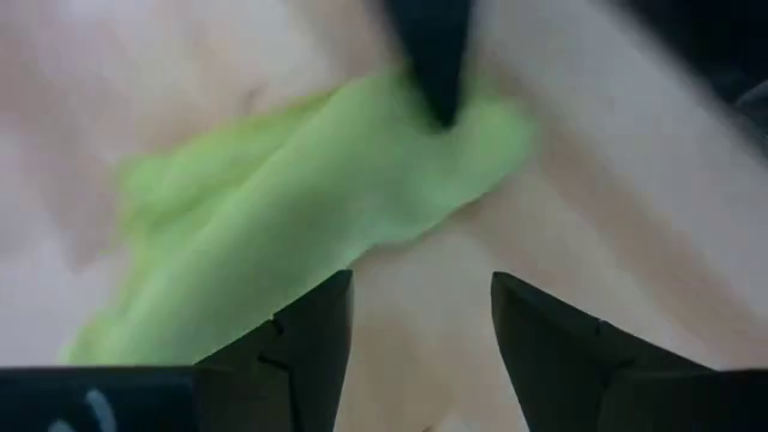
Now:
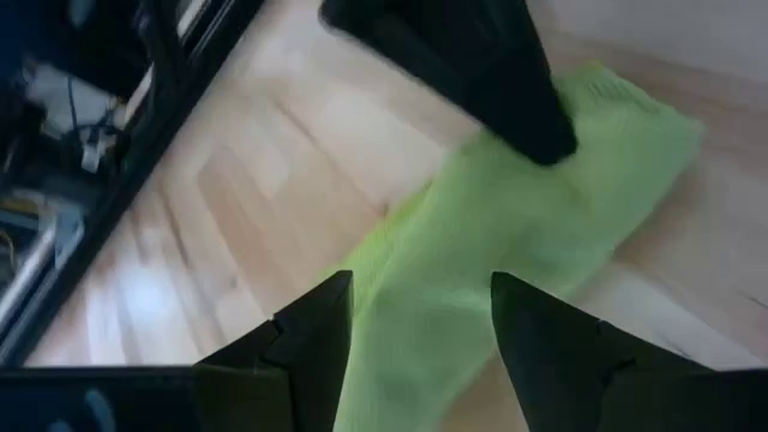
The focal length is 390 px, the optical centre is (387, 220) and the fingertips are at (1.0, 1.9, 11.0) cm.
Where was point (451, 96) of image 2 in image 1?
[398, 26]
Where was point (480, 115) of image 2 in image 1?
[417, 60]
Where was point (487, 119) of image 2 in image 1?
[422, 68]
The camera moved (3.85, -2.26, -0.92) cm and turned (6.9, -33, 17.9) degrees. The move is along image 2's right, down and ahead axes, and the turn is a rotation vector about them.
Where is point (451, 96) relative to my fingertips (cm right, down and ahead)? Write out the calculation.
Match in image 1: (398, 26)
Lens distortion: small
Without the rotation = (398, 26) rotated by (-6.9, 33, -17.9) degrees = (577, 27)
Parallax in x = 577 - 451 = 126 px
Pixels from centre = 577 - 387 = 190 px
Depth = (focal length * move right - pixels from centre * move ahead) / parallax = (390 * 3.85 - 190 * (-0.92)) / 126 = (1501.5 - (-174.8)) / 126 = 1676.3 / 126 = 13.3 cm
Right of the camera = (x - centre x) * depth / focal length = (451 - 387) * 13.3 / 390 = 2.2 cm
Down from the camera = (y - centre y) * depth / focal length = (96 - 220) * 13.3 / 390 = -4.2 cm
Offset = (right, down, depth) - fingertips = (2.2, -4.2, 13.3) - (1.0, 1.9, 11.0) = (1.2, -6.1, 2.3) cm
Between the fingers? no
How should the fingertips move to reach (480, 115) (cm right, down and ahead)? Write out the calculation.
Match in image 1: (417, 60)
Lens distortion: small
Without the rotation = (417, 60) rotated by (-6.9, 33, -17.9) degrees = (614, 47)
Parallax in x = 614 - 480 = 134 px
Pixels from centre = 614 - 387 = 227 px
Depth = (focal length * move right - pixels from centre * move ahead) / parallax = (390 * 3.85 - 227 * (-0.92)) / 134 = (1501.5 - (-208.84)) / 134 = 1710.34 / 134 = 12.8 cm
Right of the camera = (x - centre x) * depth / focal length = (480 - 387) * 12.8 / 390 = 3.1 cm
Down from the camera = (y - centre y) * depth / focal length = (115 - 220) * 12.8 / 390 = -3.4 cm
Offset = (right, down, depth) - fingertips = (3.1, -3.4, 12.8) - (1.0, 1.9, 11.0) = (2.1, -5.3, 1.8) cm
Between the fingers? no
